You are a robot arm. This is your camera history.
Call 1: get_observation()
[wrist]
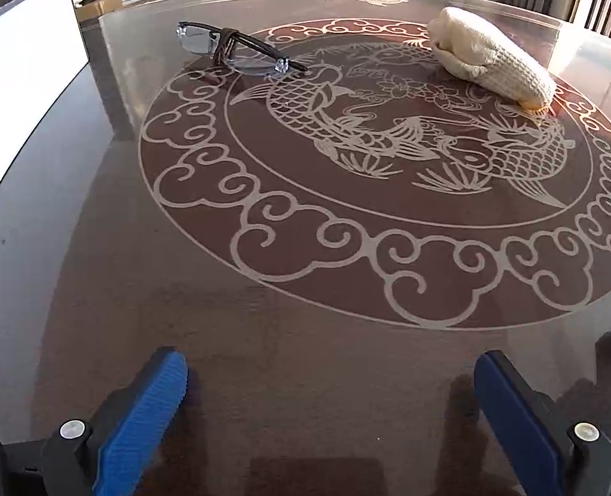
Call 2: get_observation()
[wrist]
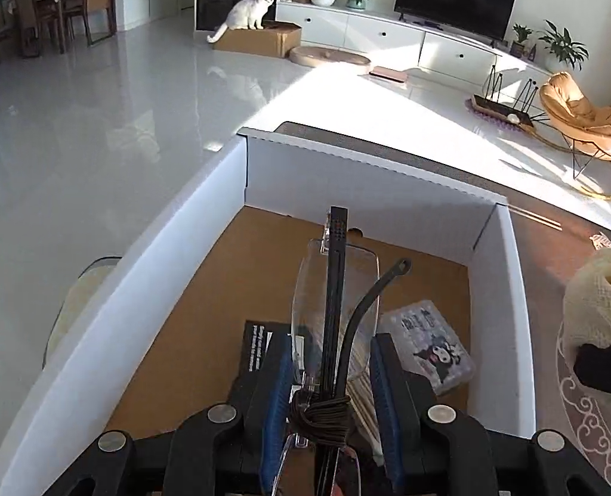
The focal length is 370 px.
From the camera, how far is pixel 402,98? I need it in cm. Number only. 210.8
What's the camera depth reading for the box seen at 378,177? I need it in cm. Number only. 37.6
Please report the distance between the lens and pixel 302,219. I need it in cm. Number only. 44.1
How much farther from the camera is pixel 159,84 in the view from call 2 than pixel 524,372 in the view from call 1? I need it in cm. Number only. 197.9
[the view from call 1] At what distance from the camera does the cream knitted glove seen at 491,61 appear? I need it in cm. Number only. 21.1
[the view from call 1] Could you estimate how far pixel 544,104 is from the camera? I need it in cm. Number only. 20.7
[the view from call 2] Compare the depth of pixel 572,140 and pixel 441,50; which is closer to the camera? pixel 572,140
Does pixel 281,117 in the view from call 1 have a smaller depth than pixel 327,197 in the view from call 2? Yes
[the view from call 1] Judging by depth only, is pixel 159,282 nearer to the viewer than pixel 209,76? Yes
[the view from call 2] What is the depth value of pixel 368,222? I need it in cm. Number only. 41.7
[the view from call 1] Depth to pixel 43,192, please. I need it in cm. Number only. 17.7
